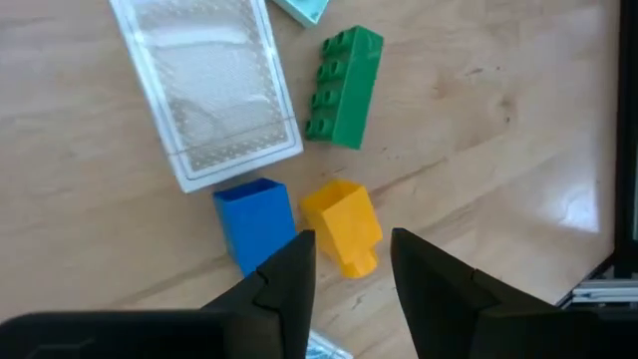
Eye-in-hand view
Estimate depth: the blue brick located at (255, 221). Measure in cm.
15.6

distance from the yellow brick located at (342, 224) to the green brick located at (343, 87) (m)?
0.074

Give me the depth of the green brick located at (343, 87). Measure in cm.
17.0

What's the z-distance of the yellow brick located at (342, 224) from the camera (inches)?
7.1

